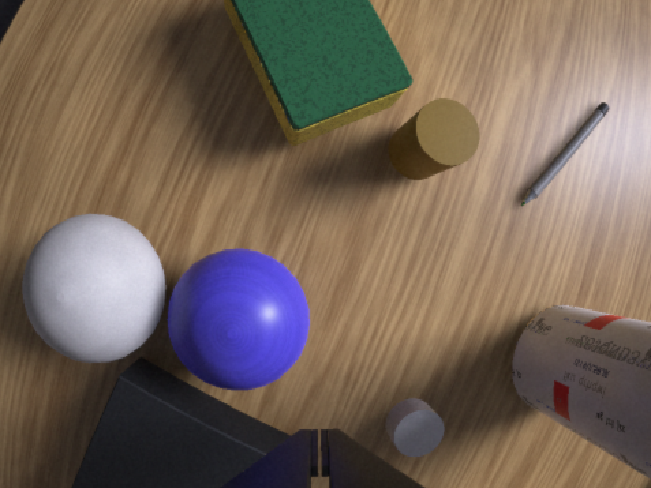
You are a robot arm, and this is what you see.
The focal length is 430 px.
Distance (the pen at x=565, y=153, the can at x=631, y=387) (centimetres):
14.8
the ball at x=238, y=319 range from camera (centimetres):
15.3
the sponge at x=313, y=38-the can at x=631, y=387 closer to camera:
can
